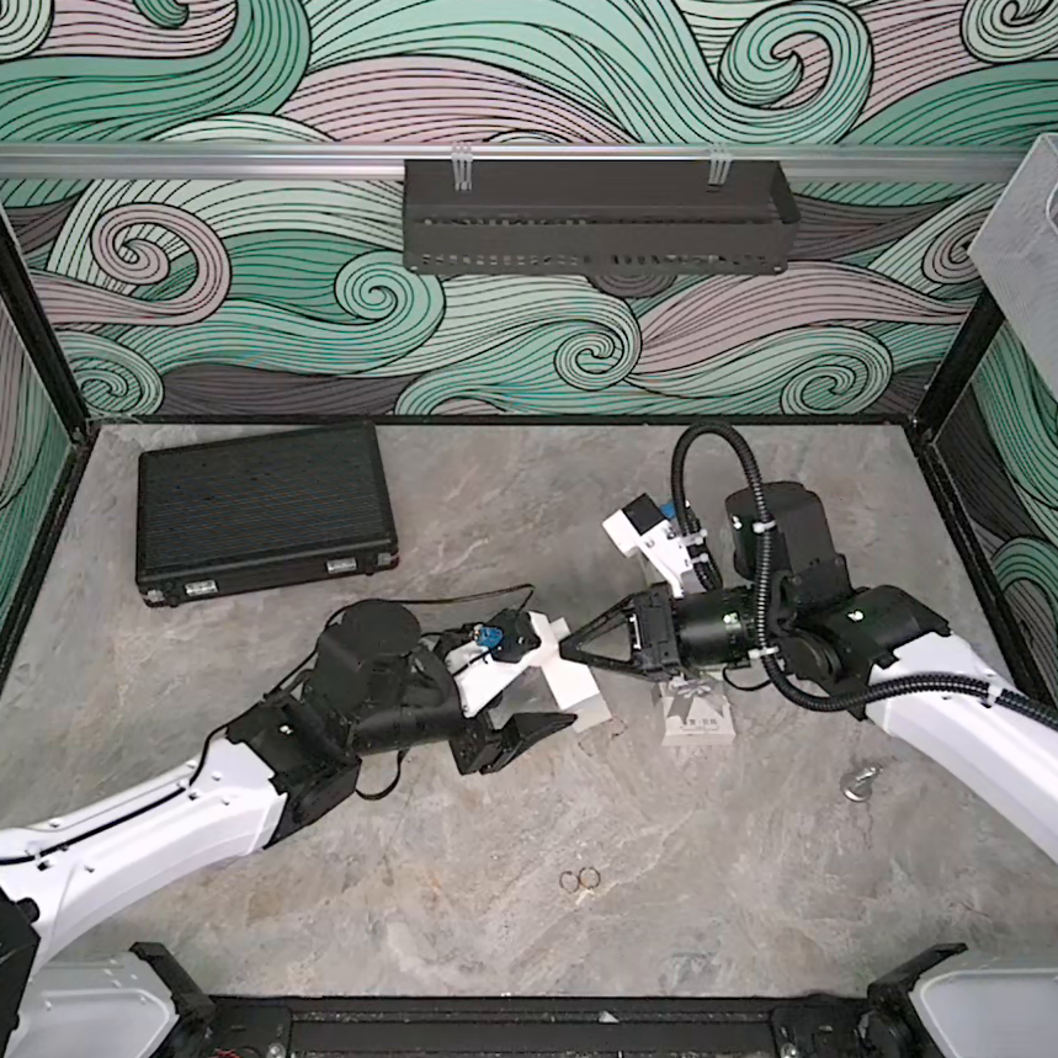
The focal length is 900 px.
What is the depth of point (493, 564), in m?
1.09
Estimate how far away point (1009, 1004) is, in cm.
55.5
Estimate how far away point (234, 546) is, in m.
1.02
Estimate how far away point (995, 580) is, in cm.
112.6
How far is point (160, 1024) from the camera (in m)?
0.62
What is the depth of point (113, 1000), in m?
0.58
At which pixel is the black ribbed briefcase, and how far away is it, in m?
(240, 514), 1.048 m
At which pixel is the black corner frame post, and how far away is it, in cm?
(1, 245), 104.3 cm
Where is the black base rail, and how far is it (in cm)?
(482, 1049), 76.3 cm
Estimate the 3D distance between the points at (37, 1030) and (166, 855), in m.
0.12
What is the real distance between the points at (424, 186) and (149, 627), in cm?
58.6
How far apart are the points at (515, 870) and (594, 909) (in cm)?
8.0
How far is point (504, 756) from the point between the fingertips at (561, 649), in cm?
9.9
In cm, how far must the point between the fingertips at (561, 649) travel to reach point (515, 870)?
25.9
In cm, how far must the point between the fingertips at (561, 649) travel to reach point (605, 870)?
26.3
